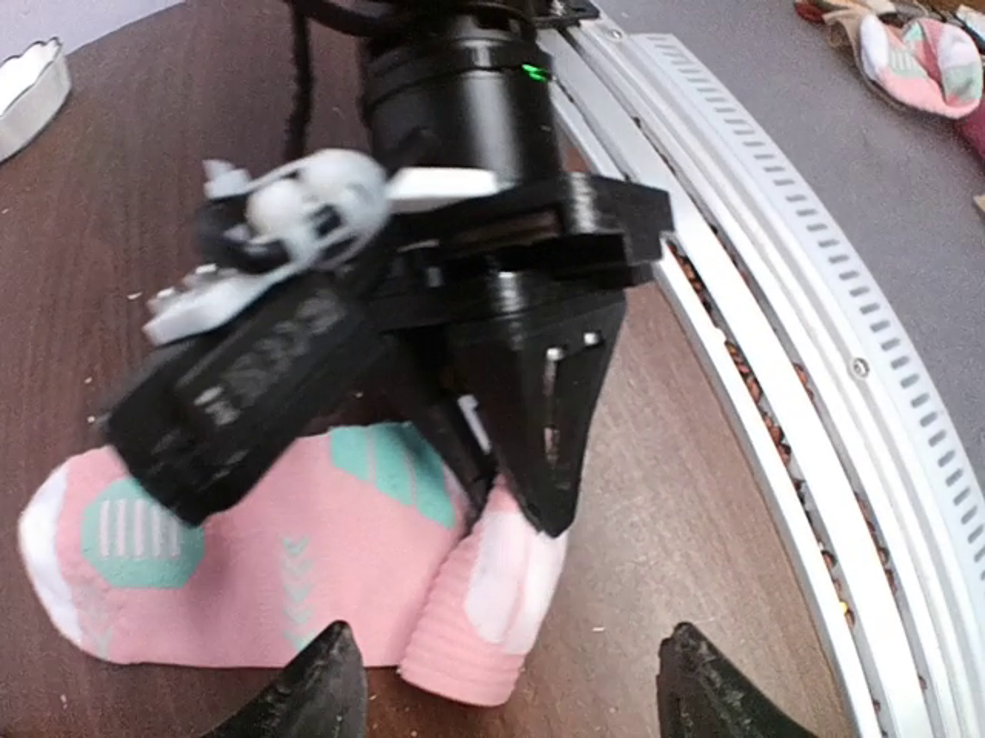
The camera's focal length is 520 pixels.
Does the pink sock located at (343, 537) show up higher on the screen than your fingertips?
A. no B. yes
B.
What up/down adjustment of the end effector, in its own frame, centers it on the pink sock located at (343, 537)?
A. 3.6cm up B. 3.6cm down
B.
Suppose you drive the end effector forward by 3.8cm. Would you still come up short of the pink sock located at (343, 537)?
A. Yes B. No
A.
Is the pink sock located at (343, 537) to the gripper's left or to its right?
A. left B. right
A.
